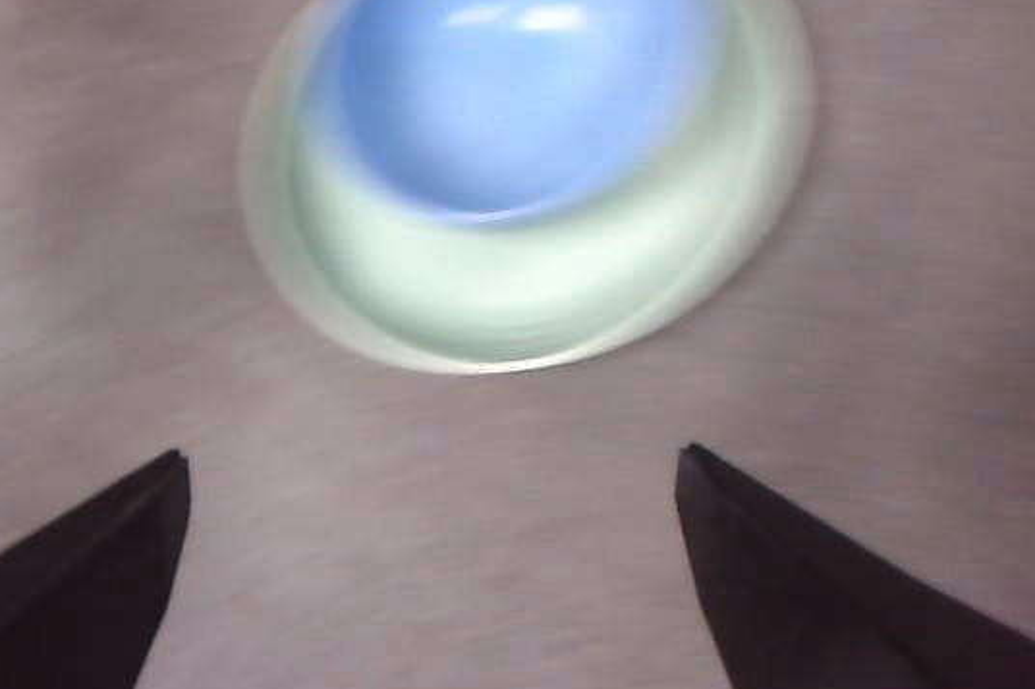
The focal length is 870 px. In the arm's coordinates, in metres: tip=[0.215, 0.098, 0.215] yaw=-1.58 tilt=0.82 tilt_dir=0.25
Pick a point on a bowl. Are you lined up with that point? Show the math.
Bowl: pixel (514, 47)
Going straight down, the gripper lands at: (580, 577)
Error right in the image ≈ -0.014 m
Error up in the image ≈ 0.211 m
Image right, in the arm's axes = (cos(yaw), sin(yaw)) = (cos(-1.58), sin(-1.58)) = (-0.009, -1.000)
Image up, in the arm's axes = (-sin(yaw), cos(yaw)) = (1.000, -0.009)
Move = error right × image right + error up × image up = -0.014 × (-0.009, -1.000) + 0.211 × (1.000, -0.009) = (0.211, 0.012) m
New position = tip + move = (0.215, 0.098) + (0.211, 0.012) = (0.426, 0.110) m
Length of the move = √(0.211² + 0.012²) = 0.211 m
Lined up (within 0.02 m)? 0.211 ≥ 0.02, so no
